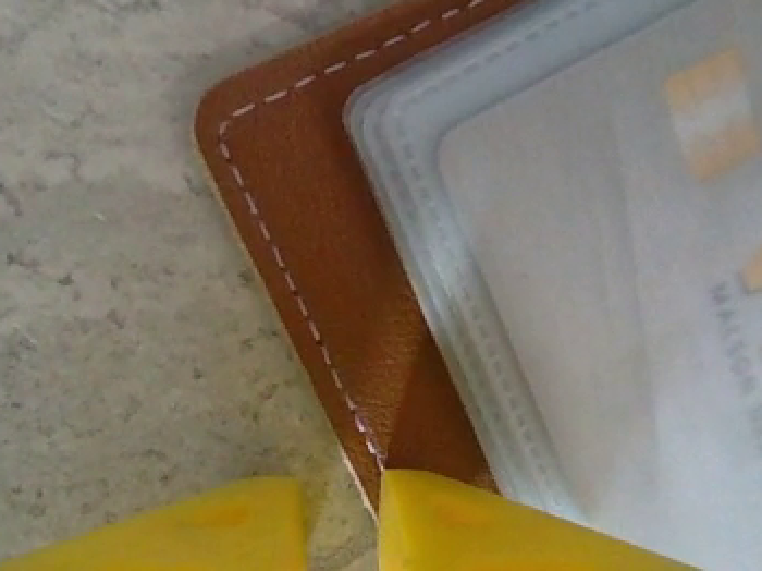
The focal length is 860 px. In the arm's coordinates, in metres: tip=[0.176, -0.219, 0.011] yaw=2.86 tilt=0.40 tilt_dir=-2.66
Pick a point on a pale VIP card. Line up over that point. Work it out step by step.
Pale VIP card: pixel (752, 301)
Where the gripper would land: (335, 509)
Gap right in the picture: about 0.041 m
Gap up in the picture: about 0.025 m
Picture right, in the arm's axes = (cos(yaw), sin(yaw)) = (cos(2.86), sin(2.86)) = (-0.961, 0.278)
Picture up, in the arm's axes = (-sin(yaw), cos(yaw)) = (-0.278, -0.961)
Move = gap right * picture right + gap up * picture up = 0.041 * (-0.961, 0.278) + 0.025 * (-0.278, -0.961) = (-0.046, -0.013) m
New position = tip + move = (0.176, -0.219) + (-0.046, -0.013) = (0.130, -0.232) m
Length of the move = sqrt((-0.046)^2 + (-0.013)^2) = 0.048 m
Lined up already (within 0.02 m)? 0.048 >= 0.02, so no
